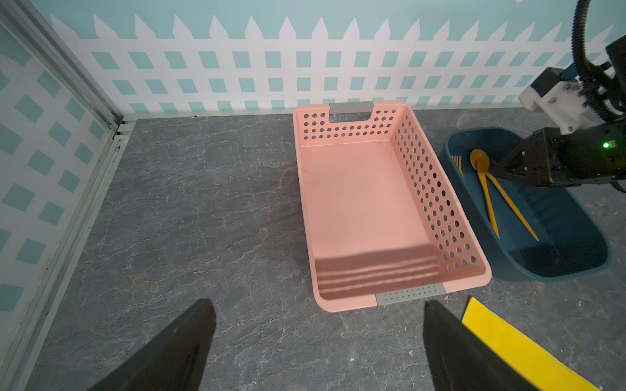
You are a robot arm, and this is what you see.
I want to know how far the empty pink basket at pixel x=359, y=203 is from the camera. Roughly 37.9 centimeters
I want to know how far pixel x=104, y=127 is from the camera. Roughly 46.6 centimeters
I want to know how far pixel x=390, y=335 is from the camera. Roughly 29.0 centimeters
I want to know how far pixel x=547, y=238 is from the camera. Roughly 36.3 centimeters
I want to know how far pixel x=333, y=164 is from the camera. Roughly 41.7 centimeters
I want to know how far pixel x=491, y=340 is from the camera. Roughly 29.3 centimeters
